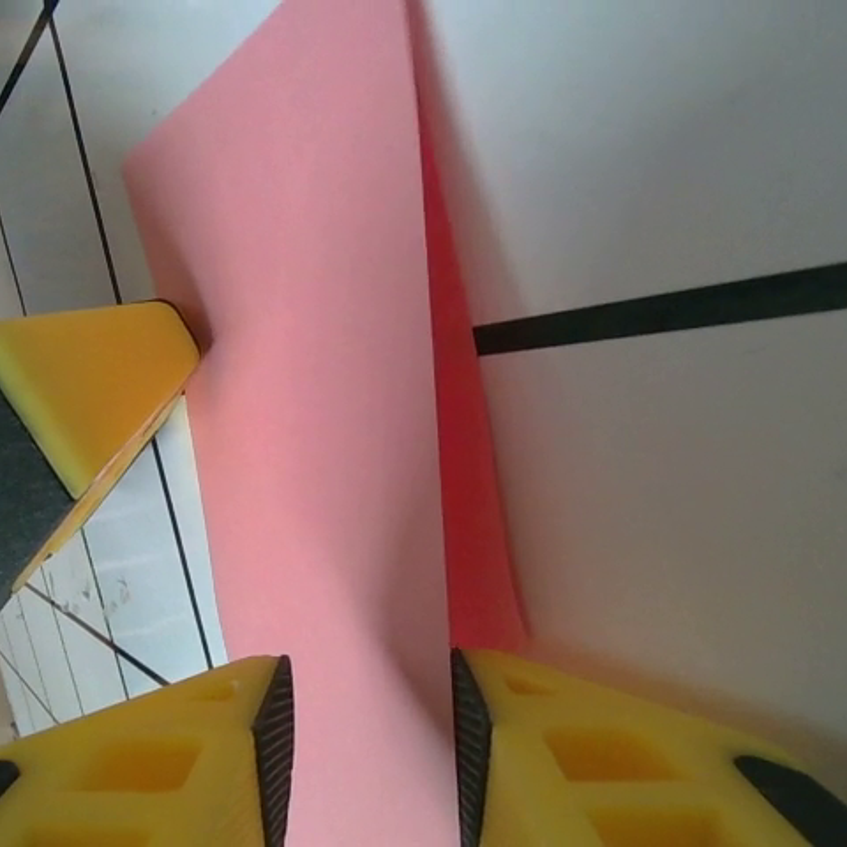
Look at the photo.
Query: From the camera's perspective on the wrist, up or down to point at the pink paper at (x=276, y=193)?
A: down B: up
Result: B
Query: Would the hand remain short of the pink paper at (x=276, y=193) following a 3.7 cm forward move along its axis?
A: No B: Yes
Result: B
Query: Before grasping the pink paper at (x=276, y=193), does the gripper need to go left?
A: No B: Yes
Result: B
